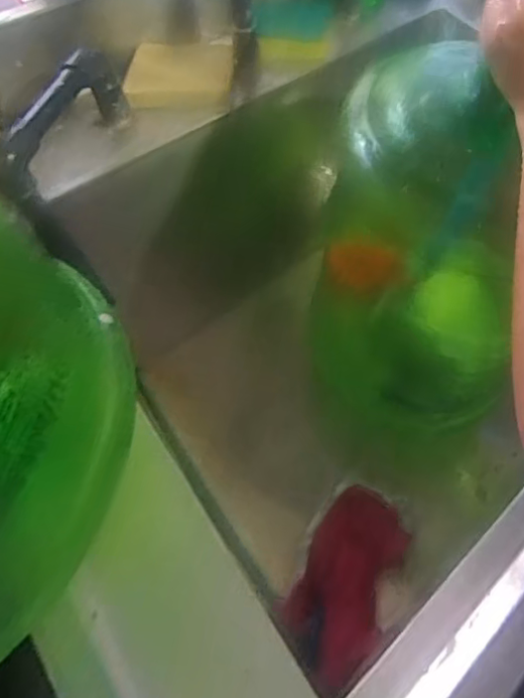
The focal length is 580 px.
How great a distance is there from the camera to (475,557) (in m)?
0.394

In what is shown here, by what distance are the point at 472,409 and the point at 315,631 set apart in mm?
252

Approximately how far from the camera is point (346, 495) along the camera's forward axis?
72.6 cm

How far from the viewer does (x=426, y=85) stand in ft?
1.288

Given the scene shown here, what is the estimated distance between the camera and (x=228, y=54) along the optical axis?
1.858ft

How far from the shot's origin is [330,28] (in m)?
0.605

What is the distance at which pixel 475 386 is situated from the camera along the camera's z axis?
63.0 cm

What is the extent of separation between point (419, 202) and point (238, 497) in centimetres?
45.4

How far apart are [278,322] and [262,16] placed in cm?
47.3

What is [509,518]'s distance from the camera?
399 millimetres

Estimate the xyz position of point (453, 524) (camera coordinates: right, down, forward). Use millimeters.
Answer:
(228, 186, 735)

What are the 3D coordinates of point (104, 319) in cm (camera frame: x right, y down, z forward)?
(-9.3, -2.8, 40.1)

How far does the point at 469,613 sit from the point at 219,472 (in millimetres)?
425

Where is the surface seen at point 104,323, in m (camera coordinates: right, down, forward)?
(-0.093, -0.025, 0.398)

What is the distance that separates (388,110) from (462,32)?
32.8 cm

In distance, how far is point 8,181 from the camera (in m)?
0.463

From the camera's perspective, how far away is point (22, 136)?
46.0 centimetres
